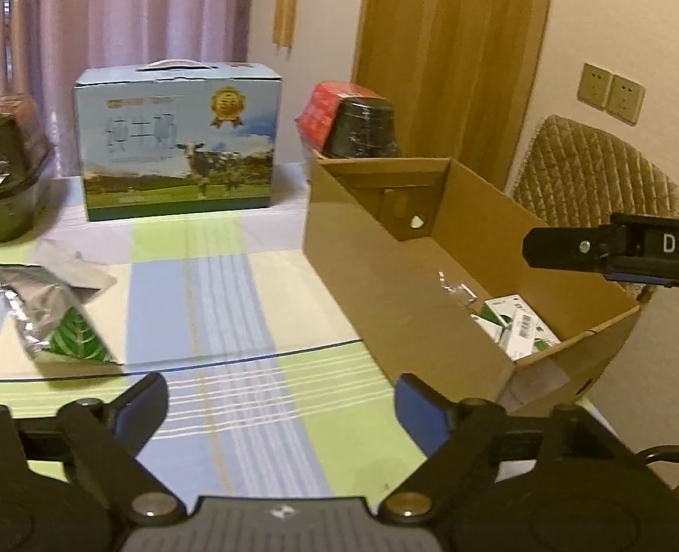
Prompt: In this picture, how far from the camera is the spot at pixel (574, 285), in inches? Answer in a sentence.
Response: The spot at pixel (574, 285) is at a depth of 16.8 inches.

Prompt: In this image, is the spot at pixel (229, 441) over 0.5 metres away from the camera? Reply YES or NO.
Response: NO.

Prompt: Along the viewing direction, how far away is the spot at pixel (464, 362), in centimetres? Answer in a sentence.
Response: The distance from the camera to the spot at pixel (464, 362) is 30.4 centimetres.

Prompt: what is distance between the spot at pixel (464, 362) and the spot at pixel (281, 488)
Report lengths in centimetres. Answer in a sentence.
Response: The real-world distance between the spot at pixel (464, 362) and the spot at pixel (281, 488) is approximately 16.5 centimetres.

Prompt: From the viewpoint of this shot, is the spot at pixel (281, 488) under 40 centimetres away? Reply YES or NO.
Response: YES.

